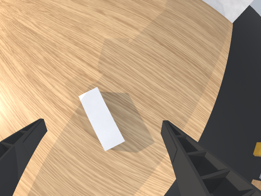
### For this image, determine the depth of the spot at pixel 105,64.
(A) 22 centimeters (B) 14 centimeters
A

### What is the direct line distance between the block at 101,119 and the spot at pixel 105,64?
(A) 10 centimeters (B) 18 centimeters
A

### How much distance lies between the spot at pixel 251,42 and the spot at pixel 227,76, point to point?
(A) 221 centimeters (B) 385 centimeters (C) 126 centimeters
C

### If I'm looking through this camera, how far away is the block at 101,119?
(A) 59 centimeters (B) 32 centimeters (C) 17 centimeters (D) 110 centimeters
C

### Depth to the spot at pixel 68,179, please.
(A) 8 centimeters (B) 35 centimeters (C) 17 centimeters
C

